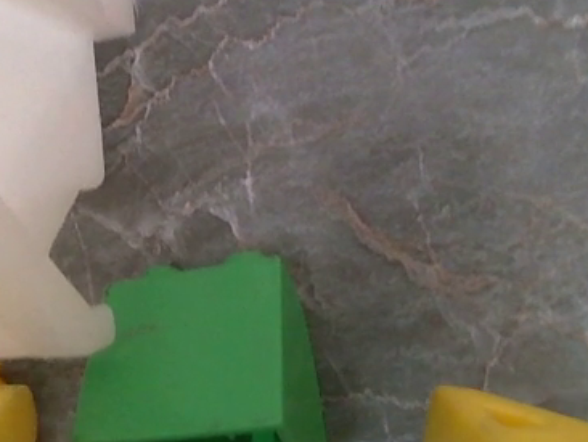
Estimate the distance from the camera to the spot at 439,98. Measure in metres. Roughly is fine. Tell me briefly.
About 0.11 metres from the camera.
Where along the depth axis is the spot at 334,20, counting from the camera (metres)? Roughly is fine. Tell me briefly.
Roughly 0.11 metres from the viewpoint.
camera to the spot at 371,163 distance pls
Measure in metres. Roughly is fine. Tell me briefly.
0.11 metres from the camera.
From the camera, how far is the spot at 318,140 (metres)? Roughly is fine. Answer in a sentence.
It's 0.11 metres away.
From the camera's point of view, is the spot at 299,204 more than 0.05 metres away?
Yes
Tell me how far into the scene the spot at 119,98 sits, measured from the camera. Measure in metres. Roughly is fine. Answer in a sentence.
It's roughly 0.12 metres from the lens.
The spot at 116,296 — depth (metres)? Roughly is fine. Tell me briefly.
Depth: 0.10 metres.
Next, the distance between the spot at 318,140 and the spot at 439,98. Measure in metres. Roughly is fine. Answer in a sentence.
They're about 0.02 metres apart.
